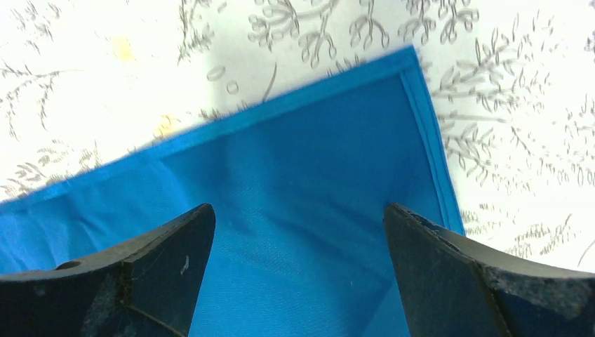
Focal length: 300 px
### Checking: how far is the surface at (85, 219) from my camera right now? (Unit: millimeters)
211

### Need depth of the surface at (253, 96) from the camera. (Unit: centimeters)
16

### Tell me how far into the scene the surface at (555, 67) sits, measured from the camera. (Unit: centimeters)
12

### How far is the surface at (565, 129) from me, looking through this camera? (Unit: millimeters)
126

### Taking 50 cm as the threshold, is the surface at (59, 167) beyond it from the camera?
no

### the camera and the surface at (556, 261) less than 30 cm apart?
yes

